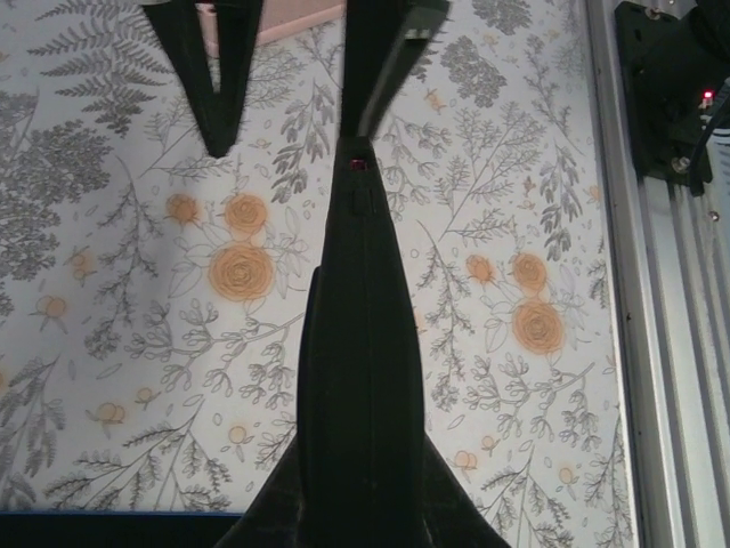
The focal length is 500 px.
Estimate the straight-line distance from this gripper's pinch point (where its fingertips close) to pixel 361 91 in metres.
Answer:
0.117

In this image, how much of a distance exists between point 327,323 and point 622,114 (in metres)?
0.458

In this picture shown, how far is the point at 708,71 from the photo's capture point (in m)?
0.399

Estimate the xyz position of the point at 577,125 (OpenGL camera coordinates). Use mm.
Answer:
(182, 128, -426)

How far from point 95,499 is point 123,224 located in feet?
0.503

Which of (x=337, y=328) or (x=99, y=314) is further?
(x=99, y=314)

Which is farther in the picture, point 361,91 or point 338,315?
point 361,91

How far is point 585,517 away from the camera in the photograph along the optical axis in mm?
304

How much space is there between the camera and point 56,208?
28.9cm

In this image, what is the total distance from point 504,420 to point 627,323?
0.128 m

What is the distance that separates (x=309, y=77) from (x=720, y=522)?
41.5 centimetres

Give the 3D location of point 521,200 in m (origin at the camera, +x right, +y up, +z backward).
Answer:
(0.120, 0.056, -0.381)

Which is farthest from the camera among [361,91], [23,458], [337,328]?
[23,458]

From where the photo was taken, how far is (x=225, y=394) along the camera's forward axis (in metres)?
0.276

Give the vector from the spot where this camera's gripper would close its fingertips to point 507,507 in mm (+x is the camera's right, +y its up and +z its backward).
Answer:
(85, -104, -199)

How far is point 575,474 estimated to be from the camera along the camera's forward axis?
313 mm

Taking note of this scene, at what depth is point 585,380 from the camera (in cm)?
33.9

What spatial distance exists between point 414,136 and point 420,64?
0.242 feet

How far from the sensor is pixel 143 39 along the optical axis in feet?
1.137

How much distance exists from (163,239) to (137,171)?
5.0 cm

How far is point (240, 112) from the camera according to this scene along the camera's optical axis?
215mm

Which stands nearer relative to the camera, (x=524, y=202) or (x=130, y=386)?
(x=130, y=386)

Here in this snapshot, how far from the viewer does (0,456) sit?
0.239 m

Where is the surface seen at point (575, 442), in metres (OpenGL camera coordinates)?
(0.135, -0.108, -0.320)

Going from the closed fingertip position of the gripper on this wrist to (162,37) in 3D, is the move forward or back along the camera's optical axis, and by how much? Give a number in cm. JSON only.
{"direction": "forward", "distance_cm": 7.7}

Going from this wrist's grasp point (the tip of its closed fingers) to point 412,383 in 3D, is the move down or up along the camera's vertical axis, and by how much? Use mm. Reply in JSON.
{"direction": "up", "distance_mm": 19}

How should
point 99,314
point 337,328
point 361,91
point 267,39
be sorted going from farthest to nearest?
point 267,39
point 99,314
point 361,91
point 337,328
